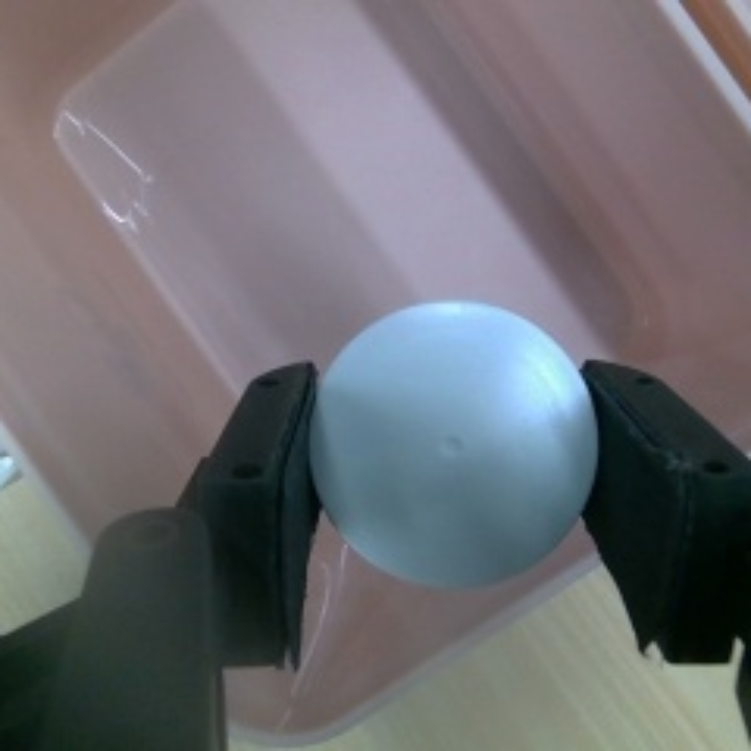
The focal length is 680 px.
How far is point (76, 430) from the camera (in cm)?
16.3
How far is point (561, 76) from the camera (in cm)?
24.0
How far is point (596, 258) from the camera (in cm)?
24.7
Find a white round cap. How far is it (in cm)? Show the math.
Position in the image: (455, 414)
Endpoints: (453, 305), (453, 586)
Apparent size = 586 − 305 = 281 px
Physical size ≈ 3.8 cm
Depth = focal length × physical size / apparent size = 680 × 3.8 / 281 = 9.2 cm
